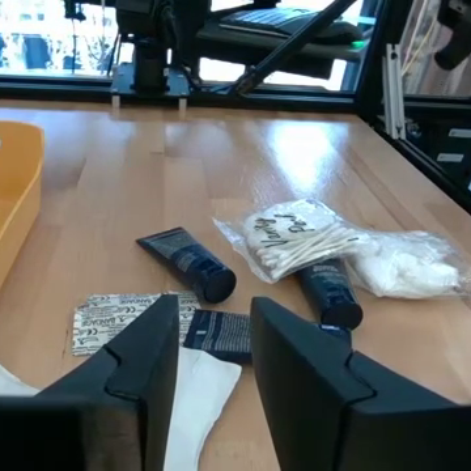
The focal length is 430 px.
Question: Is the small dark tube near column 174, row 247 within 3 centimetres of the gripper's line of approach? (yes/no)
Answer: no

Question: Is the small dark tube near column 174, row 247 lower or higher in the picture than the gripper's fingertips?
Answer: In the picture, the small dark tube near column 174, row 247 appears higher than the gripper's fingertips.

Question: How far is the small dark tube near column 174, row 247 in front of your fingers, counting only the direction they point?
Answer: That'd be 22.2 centimetres.

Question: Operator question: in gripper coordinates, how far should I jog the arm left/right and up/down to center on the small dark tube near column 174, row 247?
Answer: It's 1.0 centimetres left and 6.8 centimetres down in the gripper's frame.

